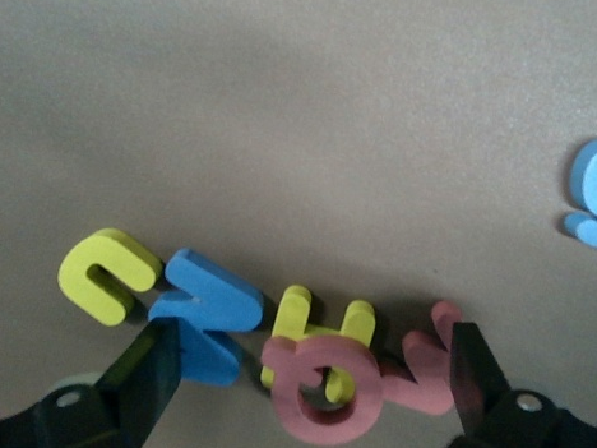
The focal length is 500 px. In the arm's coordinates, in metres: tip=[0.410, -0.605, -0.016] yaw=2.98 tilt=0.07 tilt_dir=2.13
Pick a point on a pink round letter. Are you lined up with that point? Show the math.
Pink round letter: at (325, 393)
Where the gripper would land: (317, 349)
Gap right in the image ≈ 0.003 m
Gap up in the image ≈ -0.008 m
Image right, in the arm's axes = (cos(yaw), sin(yaw)) = (cos(2.98), sin(2.98)) = (-0.987, 0.161)
Image up, in the arm's axes = (-sin(yaw), cos(yaw)) = (-0.161, -0.987)
Move = gap right × image right + gap up × image up = 0.003 × (-0.987, 0.161) + (-0.008) × (-0.161, -0.987) = (-0.002, 0.008) m
New position = tip + move = (0.410, -0.605) + (-0.002, 0.008) = (0.408, -0.597) m
Length of the move = √((-0.002)² + 0.008²) = 0.008 m
Lined up (within 0.02 m)? 0.008 < 0.02, so yes
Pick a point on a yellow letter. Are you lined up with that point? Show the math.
Yellow letter: at (320, 335)
Where the gripper would land: (317, 349)
Gap right in the image ≈ 0.002 m
Gap up in the image ≈ 0.014 m
Image right, in the arm's axes = (cos(yaw), sin(yaw)) = (cos(2.98), sin(2.98)) = (-0.987, 0.161)
Image up, in the arm's axes = (-sin(yaw), cos(yaw)) = (-0.161, -0.987)
Move = gap right × image right + gap up × image up = 0.002 × (-0.987, 0.161) + 0.014 × (-0.161, -0.987) = (-0.004, -0.013) m
New position = tip + move = (0.410, -0.605) + (-0.004, -0.013) = (0.406, -0.618) m
Length of the move = √((-0.004)² + (-0.013)²) = 0.014 m
Lined up (within 0.02 m)? 0.014 < 0.02, so yes
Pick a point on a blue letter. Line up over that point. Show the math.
Blue letter: at (207, 314)
Where the gripper would land: (317, 349)
Gap right in the image ≈ -0.031 m
Gap up in the image ≈ 0.021 m
Image right, in the arm's axes = (cos(yaw), sin(yaw)) = (cos(2.98), sin(2.98)) = (-0.987, 0.161)
Image up, in the arm's axes = (-sin(yaw), cos(yaw)) = (-0.161, -0.987)
Move = gap right × image right + gap up × image up = -0.031 × (-0.987, 0.161) + 0.021 × (-0.161, -0.987) = (0.027, -0.026) m
New position = tip + move = (0.410, -0.605) + (0.027, -0.026) = (0.437, -0.631) m
Length of the move = √(0.027² + (-0.026)²) = 0.037 m
Lined up before the move (within 0.02 m)? 0.037 ≥ 0.02, so no
